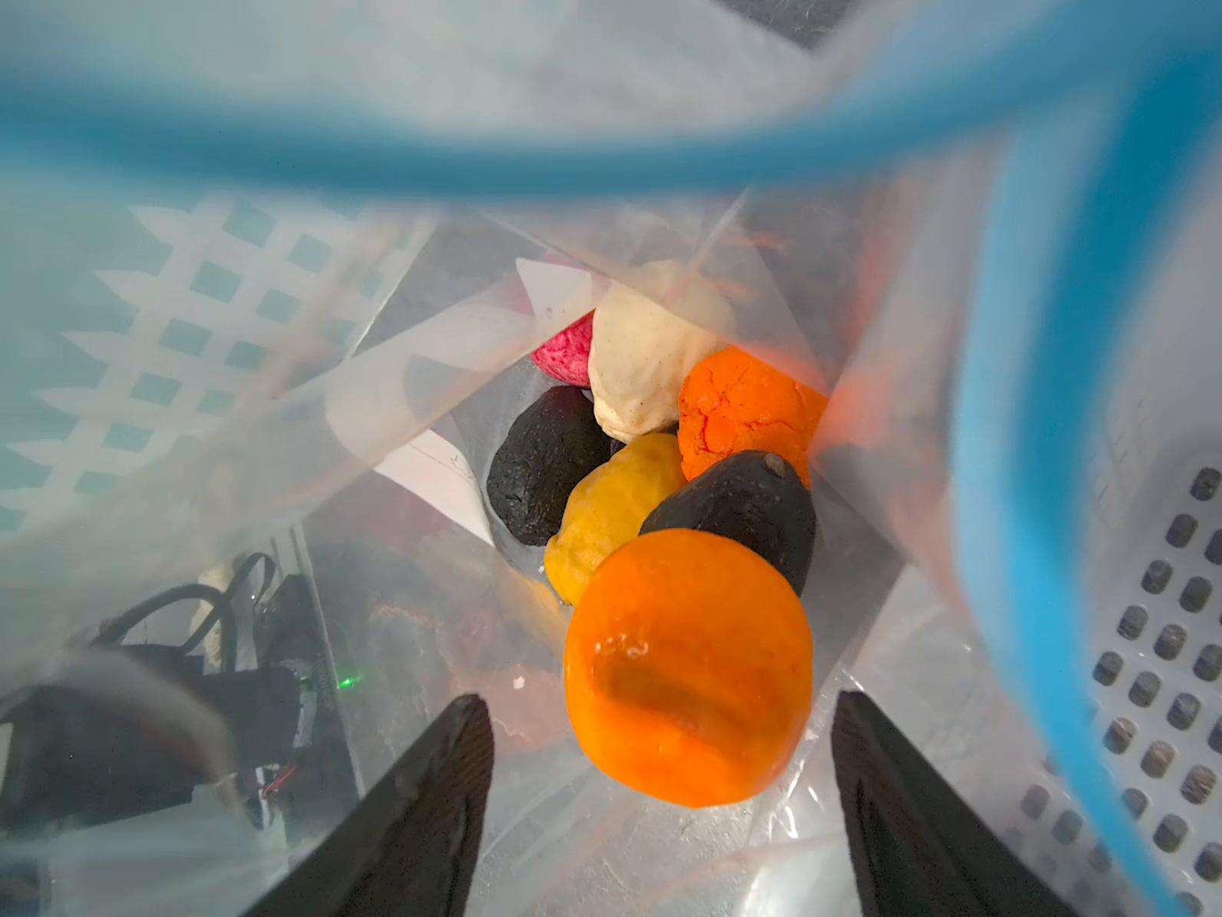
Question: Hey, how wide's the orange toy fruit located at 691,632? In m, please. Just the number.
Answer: 0.058

